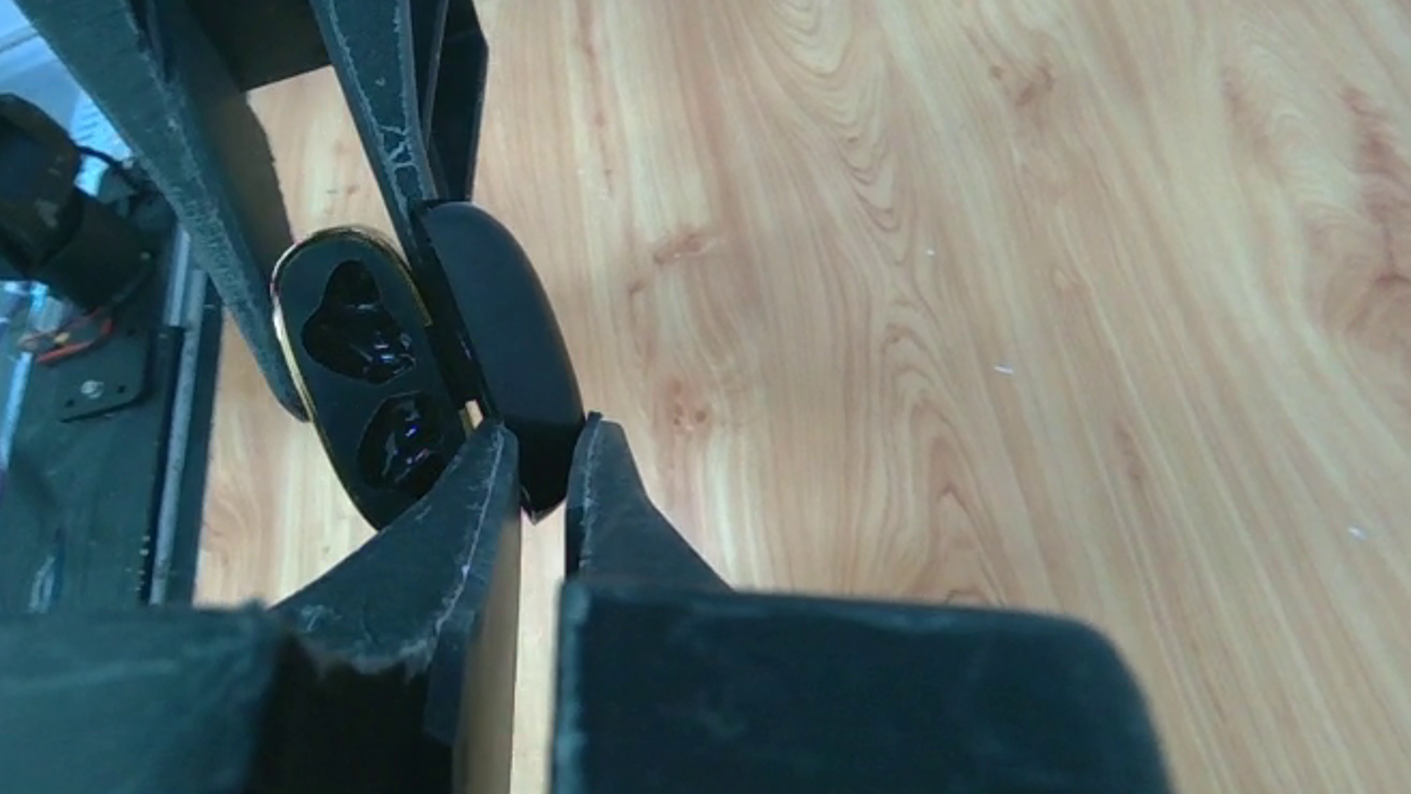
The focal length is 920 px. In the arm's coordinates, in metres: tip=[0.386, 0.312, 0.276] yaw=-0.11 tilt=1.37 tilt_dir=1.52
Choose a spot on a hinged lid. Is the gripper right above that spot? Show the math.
Hinged lid: pixel (500, 329)
Going straight down, the gripper lands at: (537, 445)
Gap right in the picture ≈ 0.001 m
Gap up in the picture ≈ 0.011 m
Picture right, in the arm's axes = (cos(yaw), sin(yaw)) = (cos(-0.11), sin(-0.11)) = (0.994, -0.110)
Picture up, in the arm's axes = (-sin(yaw), cos(yaw)) = (0.110, 0.994)
Move = gap right · picture right + gap up · picture up = 0.001 · (0.994, -0.110) + 0.011 · (0.110, 0.994) = (0.002, 0.011) m
Target = tip + move = (0.386, 0.312) + (0.002, 0.011) = (0.388, 0.323) m
Length of the move = √(0.002² + 0.011²) = 0.011 m
Lined up (within 0.02 m)? 0.011 < 0.02, so yes
